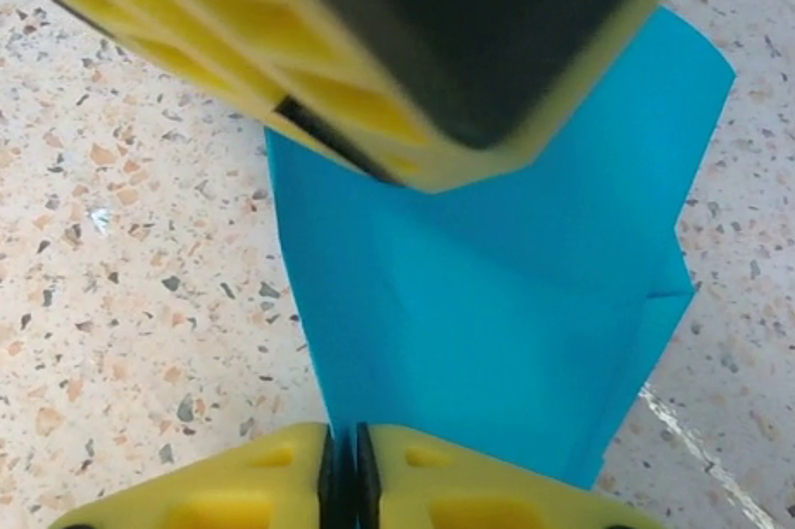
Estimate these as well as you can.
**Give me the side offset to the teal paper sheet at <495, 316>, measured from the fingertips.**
2.8 centimeters to the right to line up with the teal paper sheet at <495, 316>.

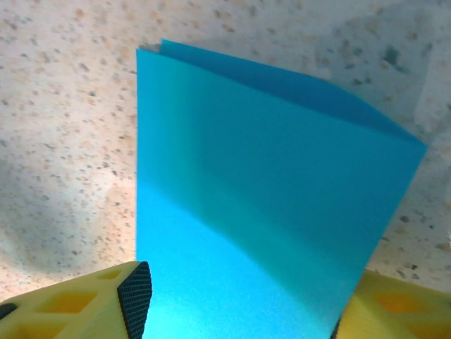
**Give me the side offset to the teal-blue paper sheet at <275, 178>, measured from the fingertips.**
1.3 centimeters to the right to line up with the teal-blue paper sheet at <275, 178>.

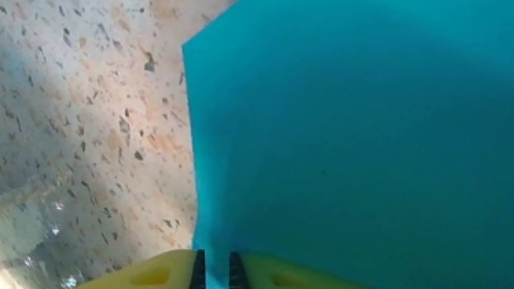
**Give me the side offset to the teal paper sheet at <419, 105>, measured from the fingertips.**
2.2 centimeters to the right to line up with the teal paper sheet at <419, 105>.

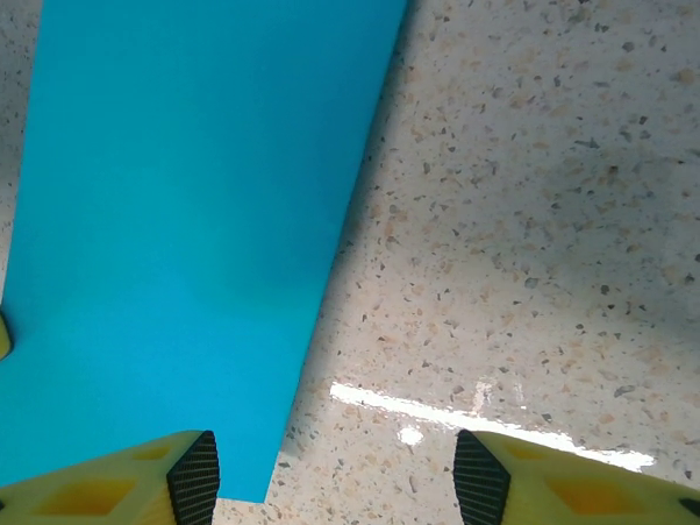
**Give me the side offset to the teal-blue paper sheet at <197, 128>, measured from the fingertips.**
4.0 centimeters to the left to line up with the teal-blue paper sheet at <197, 128>.

